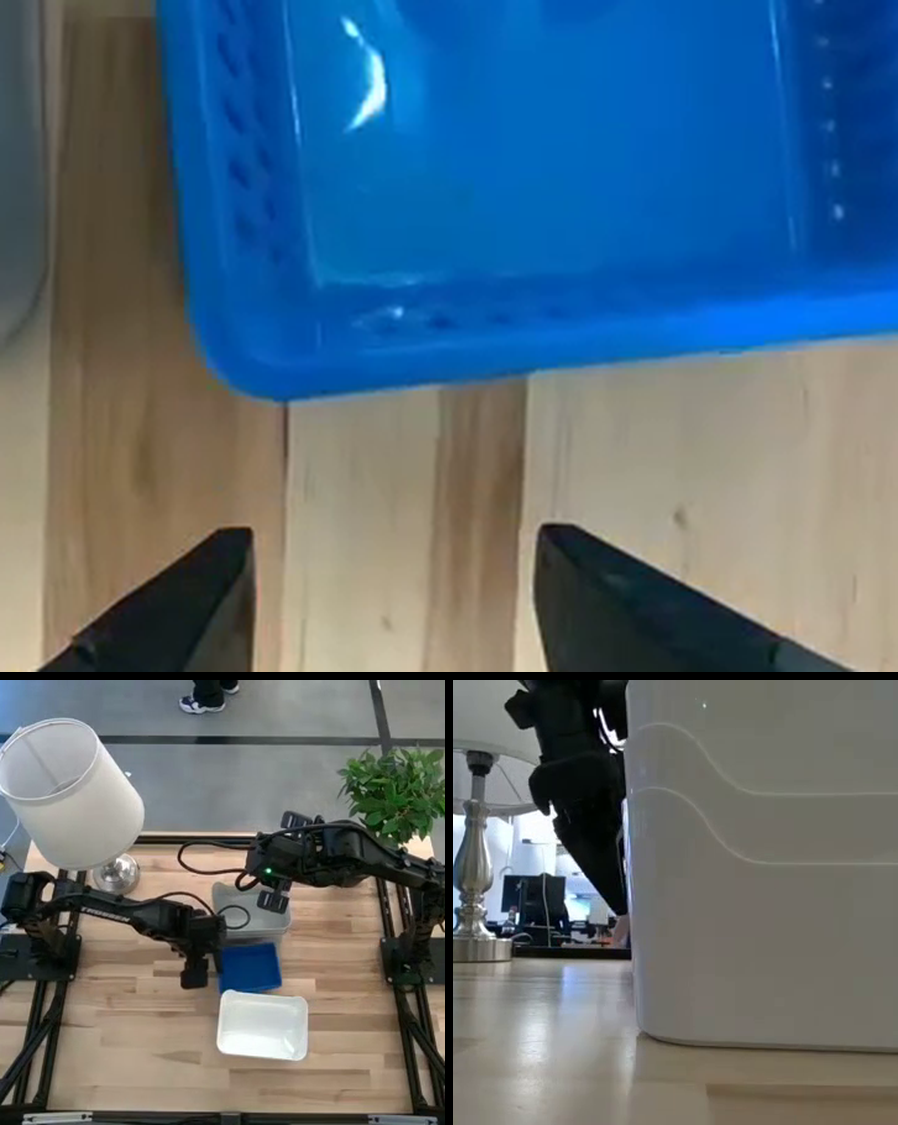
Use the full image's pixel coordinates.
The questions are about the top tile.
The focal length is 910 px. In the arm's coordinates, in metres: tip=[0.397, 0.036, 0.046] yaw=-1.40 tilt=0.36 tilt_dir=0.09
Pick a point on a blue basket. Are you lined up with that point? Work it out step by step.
Blue basket: pixel (651, 131)
Where the gripper would land: (372, 520)
Gap right in the picture: about 0.052 m
Gap up in the picture: about 0.071 m
Picture right, in the arm's axes = (cos(yaw), sin(yaw)) = (cos(-1.40), sin(-1.40)) = (0.170, -0.985)
Picture up, in the arm's axes = (-sin(yaw), cos(yaw)) = (0.985, 0.170)
Move = gap right * picture right + gap up * picture up = 0.052 * (0.170, -0.985) + 0.071 * (0.985, 0.170) = (0.079, -0.039) m
Target = tip + move = (0.397, 0.036) + (0.079, -0.039) = (0.476, -0.003) m
Length of the move = sqrt(0.079^2 + (-0.039)^2) = 0.088 m
Lined up (within 0.02 m)? 0.088 >= 0.02, so no
